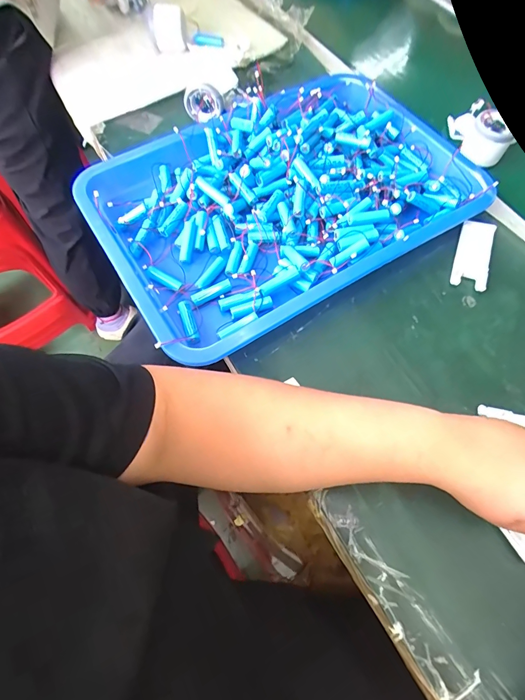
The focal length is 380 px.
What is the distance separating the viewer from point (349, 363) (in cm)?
42.3

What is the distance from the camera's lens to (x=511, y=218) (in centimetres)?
50.8

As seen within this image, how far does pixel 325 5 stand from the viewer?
0.897 meters

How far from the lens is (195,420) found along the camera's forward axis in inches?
12.35

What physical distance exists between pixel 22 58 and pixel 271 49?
14.95 inches

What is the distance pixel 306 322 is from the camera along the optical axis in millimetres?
440

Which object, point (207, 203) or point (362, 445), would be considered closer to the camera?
point (362, 445)

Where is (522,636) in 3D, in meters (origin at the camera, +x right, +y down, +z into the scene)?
(0.217, 0.239, 0.316)

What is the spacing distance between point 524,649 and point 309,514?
0.466 m

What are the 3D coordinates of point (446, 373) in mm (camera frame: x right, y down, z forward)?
(199, 26, 412)

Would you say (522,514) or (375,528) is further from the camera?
(375,528)

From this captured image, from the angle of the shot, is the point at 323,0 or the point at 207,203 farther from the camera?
the point at 323,0

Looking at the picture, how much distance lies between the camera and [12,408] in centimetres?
22.2

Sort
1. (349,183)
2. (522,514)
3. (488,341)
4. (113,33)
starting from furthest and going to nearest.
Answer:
1. (113,33)
2. (349,183)
3. (488,341)
4. (522,514)

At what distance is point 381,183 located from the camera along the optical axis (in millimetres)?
486

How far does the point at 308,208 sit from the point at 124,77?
1.388 ft

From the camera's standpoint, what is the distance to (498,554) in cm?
34.6

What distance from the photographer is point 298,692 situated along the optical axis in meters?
0.380

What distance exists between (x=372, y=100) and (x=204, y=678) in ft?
2.253

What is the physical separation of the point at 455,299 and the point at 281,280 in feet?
0.700

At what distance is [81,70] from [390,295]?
0.596 metres

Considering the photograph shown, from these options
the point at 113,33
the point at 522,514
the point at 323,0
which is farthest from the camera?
the point at 323,0

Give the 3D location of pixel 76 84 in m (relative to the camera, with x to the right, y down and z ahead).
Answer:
(-0.293, -0.416, 0.595)
